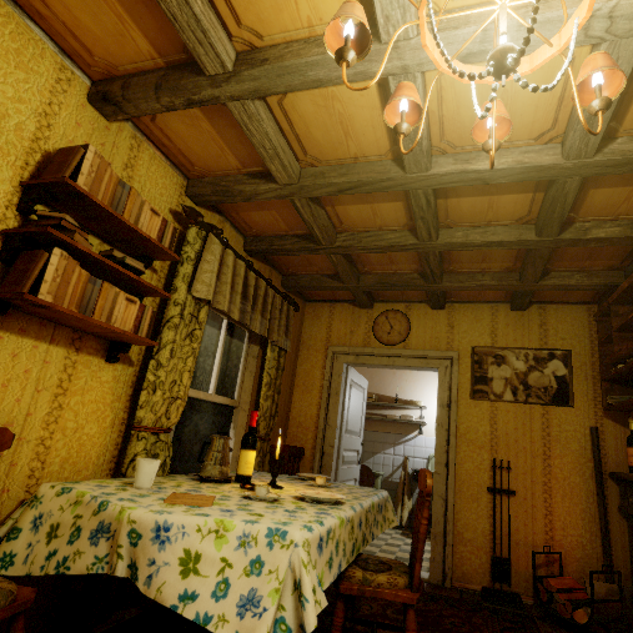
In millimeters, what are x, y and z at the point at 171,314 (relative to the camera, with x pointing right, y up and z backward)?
(-931, 13, -2650)

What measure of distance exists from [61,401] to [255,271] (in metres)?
1.86

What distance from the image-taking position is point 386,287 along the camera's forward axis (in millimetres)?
4145

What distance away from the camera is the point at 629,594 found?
3080mm

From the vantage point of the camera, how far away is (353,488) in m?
3.02

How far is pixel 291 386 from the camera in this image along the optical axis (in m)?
4.82

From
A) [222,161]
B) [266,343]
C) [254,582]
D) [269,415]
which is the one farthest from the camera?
[266,343]

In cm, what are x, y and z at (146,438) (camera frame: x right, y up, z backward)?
(-102, -74, -246)

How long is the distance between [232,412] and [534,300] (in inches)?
133

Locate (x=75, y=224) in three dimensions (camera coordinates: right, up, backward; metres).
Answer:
(-1.13, 0.43, -1.97)

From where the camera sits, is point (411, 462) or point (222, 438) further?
point (411, 462)

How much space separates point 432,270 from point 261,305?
1.60m

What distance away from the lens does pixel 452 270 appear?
3.83 m

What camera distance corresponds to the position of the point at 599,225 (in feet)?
9.04

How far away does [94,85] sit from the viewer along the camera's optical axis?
227cm

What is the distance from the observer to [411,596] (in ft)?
5.84

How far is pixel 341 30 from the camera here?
1.35m

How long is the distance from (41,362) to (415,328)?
3.59 meters

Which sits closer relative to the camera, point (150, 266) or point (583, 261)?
point (150, 266)

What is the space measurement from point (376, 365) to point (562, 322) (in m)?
2.05

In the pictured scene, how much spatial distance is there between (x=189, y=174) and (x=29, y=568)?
2434 mm

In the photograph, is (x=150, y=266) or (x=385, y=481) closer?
(x=150, y=266)

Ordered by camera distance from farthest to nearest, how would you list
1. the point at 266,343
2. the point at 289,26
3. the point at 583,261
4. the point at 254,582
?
1. the point at 266,343
2. the point at 583,261
3. the point at 289,26
4. the point at 254,582
